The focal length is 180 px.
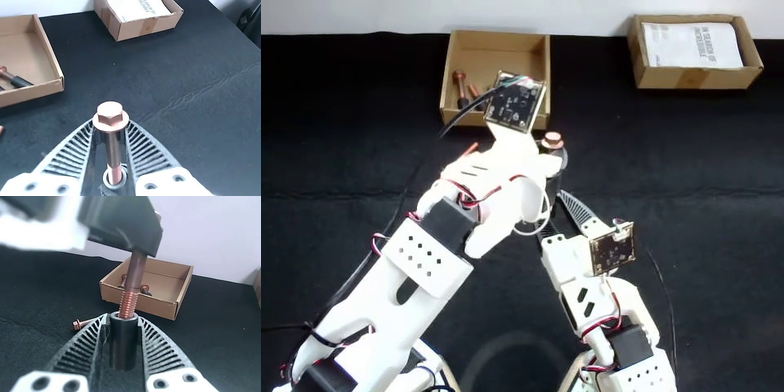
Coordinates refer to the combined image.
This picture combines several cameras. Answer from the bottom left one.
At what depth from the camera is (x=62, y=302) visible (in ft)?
1.218

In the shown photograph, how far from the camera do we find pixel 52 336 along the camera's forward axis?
29.2cm

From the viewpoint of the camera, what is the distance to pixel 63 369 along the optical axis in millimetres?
83

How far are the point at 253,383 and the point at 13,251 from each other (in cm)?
71.1

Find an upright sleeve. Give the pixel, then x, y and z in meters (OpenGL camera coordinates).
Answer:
(122, 347), at (-0.009, -0.036, -0.124)

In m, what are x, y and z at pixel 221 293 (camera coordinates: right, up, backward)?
(0.190, 0.003, -0.407)

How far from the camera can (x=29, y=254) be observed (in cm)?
58.9

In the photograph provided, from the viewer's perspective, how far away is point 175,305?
0.305 metres

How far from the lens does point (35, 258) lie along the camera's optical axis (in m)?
0.563

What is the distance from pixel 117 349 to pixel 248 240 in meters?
0.393

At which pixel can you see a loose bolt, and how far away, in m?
(79, 323), 0.304 m

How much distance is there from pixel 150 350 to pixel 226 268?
402mm

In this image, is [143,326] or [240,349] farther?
[240,349]

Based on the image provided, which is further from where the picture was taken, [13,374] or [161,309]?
[161,309]

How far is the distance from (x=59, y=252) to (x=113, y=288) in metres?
0.355

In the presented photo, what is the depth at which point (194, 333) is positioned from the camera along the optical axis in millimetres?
301

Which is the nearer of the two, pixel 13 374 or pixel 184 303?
pixel 13 374

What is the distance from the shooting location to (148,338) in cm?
10.8

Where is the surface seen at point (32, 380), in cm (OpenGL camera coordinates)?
(-4.0, -3.4, -7.2)
